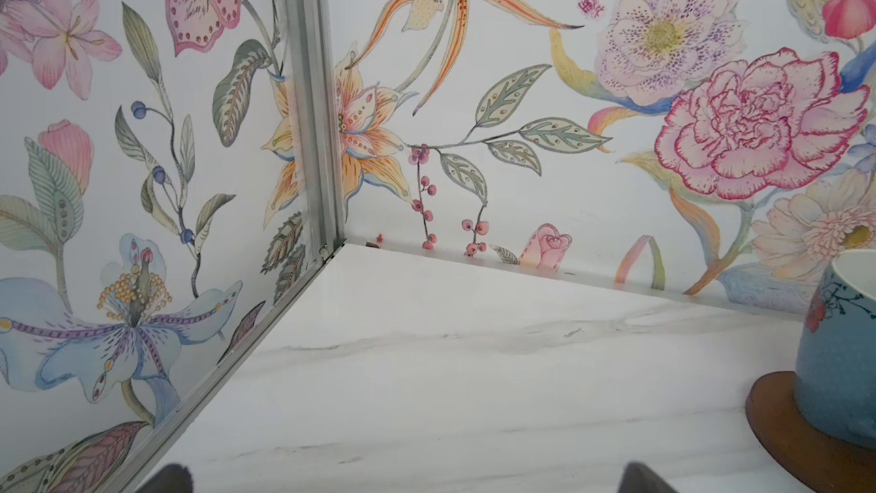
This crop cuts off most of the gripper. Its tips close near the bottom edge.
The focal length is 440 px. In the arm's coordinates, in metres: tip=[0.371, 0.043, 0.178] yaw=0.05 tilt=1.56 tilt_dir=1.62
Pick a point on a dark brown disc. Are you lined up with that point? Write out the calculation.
Dark brown disc: at (823, 465)
Going straight down, the gripper lands: below the picture
Offset right in the picture: about 0.264 m
Offset up in the picture: about 0.123 m
Picture right, in the arm's axes = (cos(yaw), sin(yaw)) = (cos(0.05), sin(0.05)) = (0.999, 0.050)
Picture up, in the arm's axes = (-sin(yaw), cos(yaw)) = (-0.050, 0.999)
Move = offset right * picture right + offset up * picture up = 0.264 * (0.999, 0.050) + 0.123 * (-0.050, 0.999) = (0.258, 0.136) m
New position = tip + move = (0.371, 0.043) + (0.258, 0.136) = (0.629, 0.179) m
Distance to move = sqrt(0.258^2 + 0.136^2) = 0.292 m
Lined up (within 0.02 m)? 0.292 >= 0.02, so no
